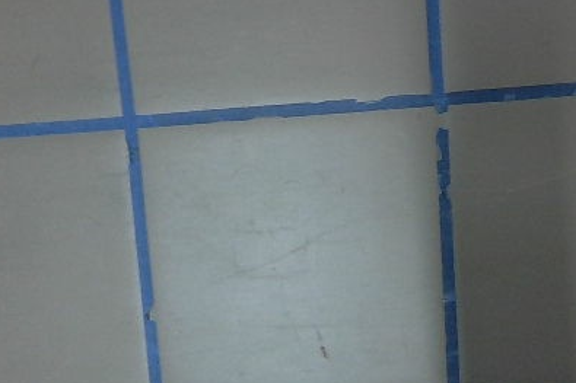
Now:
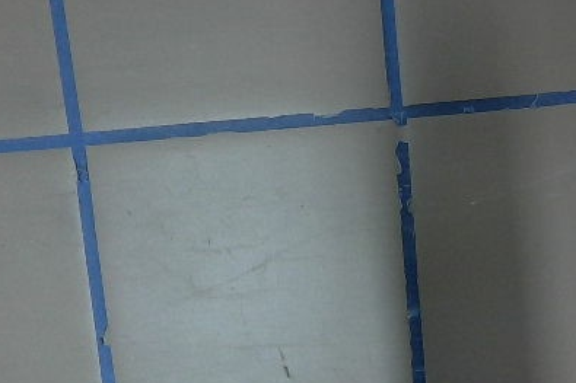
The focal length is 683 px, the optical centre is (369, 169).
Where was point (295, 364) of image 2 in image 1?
[333, 345]
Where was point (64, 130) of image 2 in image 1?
[118, 113]
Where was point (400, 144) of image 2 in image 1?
[440, 131]
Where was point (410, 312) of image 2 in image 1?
[445, 297]
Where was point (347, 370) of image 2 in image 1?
[384, 352]
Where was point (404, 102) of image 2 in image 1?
[446, 89]
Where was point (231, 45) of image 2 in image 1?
[277, 32]
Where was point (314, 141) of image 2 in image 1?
[356, 127]
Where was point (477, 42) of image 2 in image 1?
[519, 31]
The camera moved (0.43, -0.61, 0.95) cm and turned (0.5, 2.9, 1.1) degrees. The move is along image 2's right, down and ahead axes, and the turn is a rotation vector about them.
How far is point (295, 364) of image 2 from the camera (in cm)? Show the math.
Match in image 1: (333, 345)
Lens distortion: small
Without the rotation = (333, 345) rotated by (-0.5, -2.9, -1.1) degrees = (302, 353)
Shift in y = 353 − 364 = -11 px
Pixels from centre = 353 − 169 = 184 px
Depth = (focal length × move down − pixels from centre × move ahead) ÷ shift = (683 × (-0.61) − 184 × 0.95) ÷ (-11) = (-416.63 − 174.8) ÷ (-11) = -591.43 ÷ (-11) = 53.8 cm
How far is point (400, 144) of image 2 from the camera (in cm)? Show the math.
Match in image 1: (440, 131)
Lens distortion: small
Without the rotation = (440, 131) rotated by (-0.5, -2.9, -1.1) degrees = (405, 136)
Shift in y = 136 − 144 = -8 px, too small to triangulate
Estimated depth ≈ 51.2 cm
